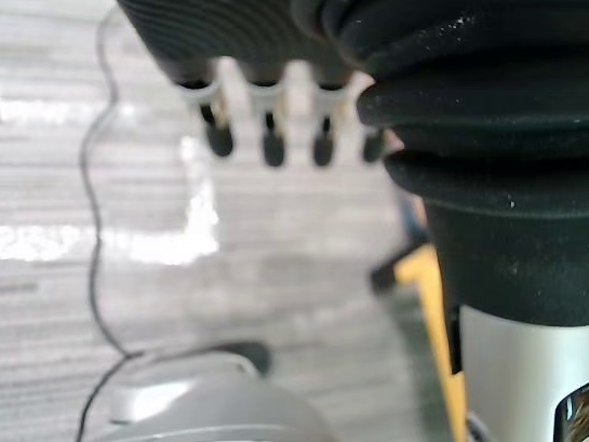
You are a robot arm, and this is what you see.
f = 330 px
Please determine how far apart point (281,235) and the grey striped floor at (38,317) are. 37.9 centimeters
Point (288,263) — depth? 56.7 centimeters
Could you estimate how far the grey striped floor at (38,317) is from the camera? 44.5 centimeters
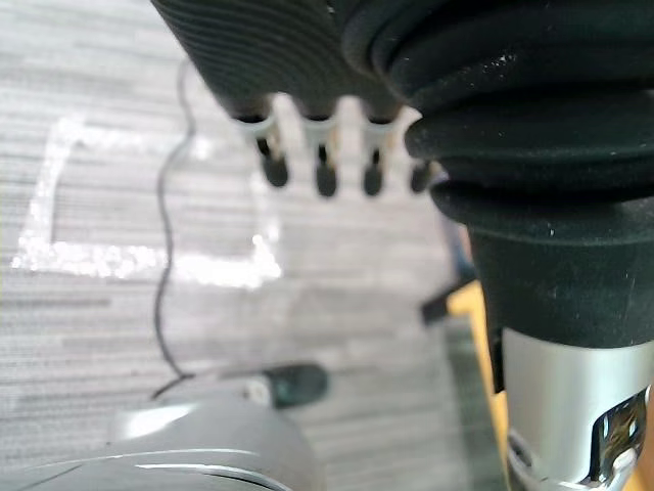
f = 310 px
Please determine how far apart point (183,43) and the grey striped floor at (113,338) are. 49.7 centimeters
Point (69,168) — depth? 52.9 centimeters
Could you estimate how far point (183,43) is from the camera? 8.4 centimeters
